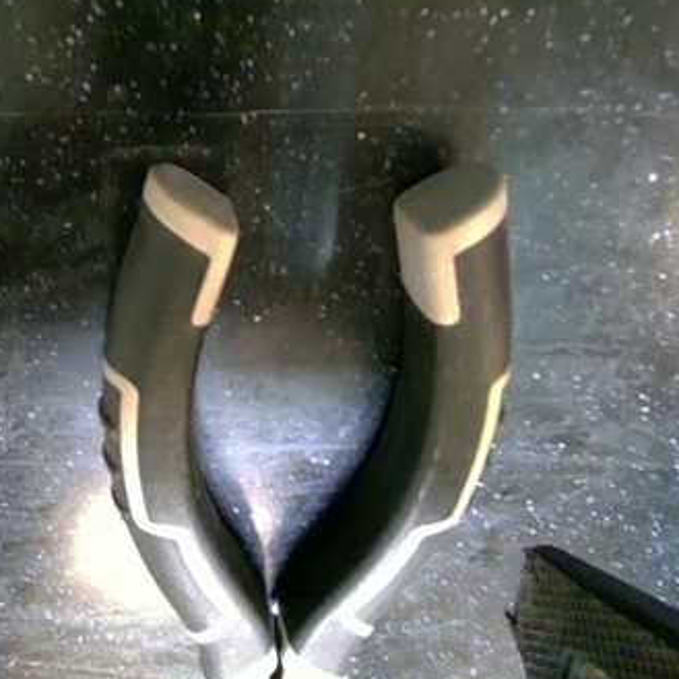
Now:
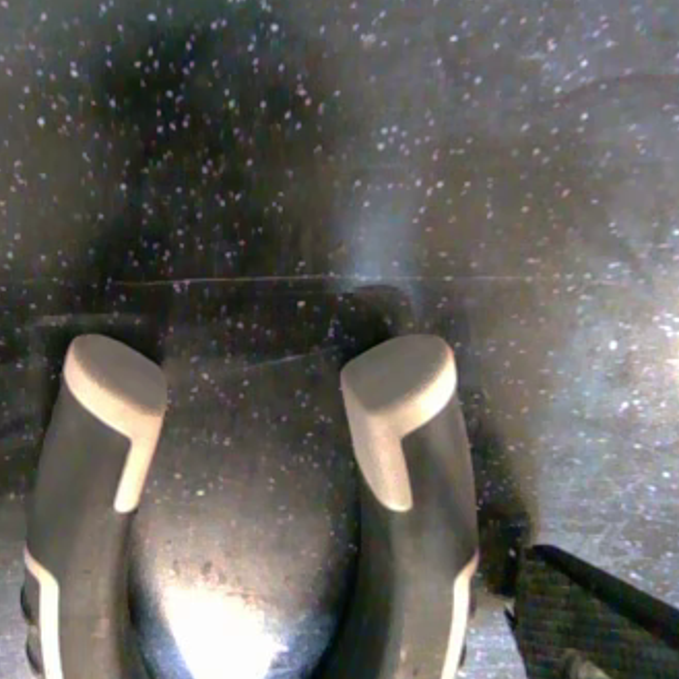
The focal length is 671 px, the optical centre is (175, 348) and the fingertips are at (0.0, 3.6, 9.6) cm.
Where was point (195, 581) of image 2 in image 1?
[249, 401]
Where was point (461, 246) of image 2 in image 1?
[519, 77]
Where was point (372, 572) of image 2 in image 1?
[412, 387]
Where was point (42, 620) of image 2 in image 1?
[122, 425]
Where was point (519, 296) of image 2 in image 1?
[568, 127]
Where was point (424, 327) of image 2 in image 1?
[475, 158]
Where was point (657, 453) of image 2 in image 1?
out of view
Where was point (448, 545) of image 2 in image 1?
[487, 357]
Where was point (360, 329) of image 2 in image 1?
[415, 161]
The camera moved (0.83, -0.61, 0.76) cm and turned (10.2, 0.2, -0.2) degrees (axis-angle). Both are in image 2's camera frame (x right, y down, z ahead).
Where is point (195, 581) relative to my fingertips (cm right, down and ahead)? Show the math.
In image 1: (249, 401)
Lens distortion: small
Corrected for the turn = (249, 401) rotated by (-10.2, -0.2, 0.2) degrees = (248, 524)
Shift in y = 524 - 581 = -57 px
Pixels from centre = 524 - 348 = 176 px
Depth = (focal length * move down - pixels from centre * move ahead) / shift = (671 * (-0.61) - 176 * 0.76) / (-57) = (-409.31 - 133.76) / (-57) = -543.07 / (-57) = 9.5 cm
Right of the camera = (x - centre x) * depth / focal length = (195 - 175) * 9.5 / 671 = 0.3 cm
Down from the camera = (y - centre y) * depth / focal length = (581 - 348) * 9.5 / 671 = 3.3 cm
From the fingertips = (right, down, depth) - fingertips = (0.3, 3.3, 9.5) - (0.0, 3.6, 9.6) = (0.3, -0.3, -0.1) cm
Between the fingers? yes
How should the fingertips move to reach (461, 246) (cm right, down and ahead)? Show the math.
In image 1: (519, 77)
Lens distortion: small
Corrected for the turn = (519, 77) rotated by (-10.2, -0.2, 0.2) degrees = (499, 209)
Shift in x = 499 - 461 = 38 px
Pixels from centre = 499 - 175 = 324 px
Depth = (focal length * move right - pixels from centre * move ahead) / shift = (671 * 0.83 - 324 * 0.76) / 38 = (556.93 - 246.24) / 38 = 310.69 / 38 = 8.2 cm
Right of the camera = (x - centre x) * depth / focal length = (461 - 175) * 8.2 / 671 = 3.5 cm
Down from the camera = (y - centre y) * depth / focal length = (246 - 348) * 8.2 / 671 = -1.2 cm
From the fingertips = (right, down, depth) - fingertips = (3.5, -1.2, 8.2) - (0.0, 3.6, 9.6) = (3.5, -4.8, -1.4) cm
Between the fingers? no
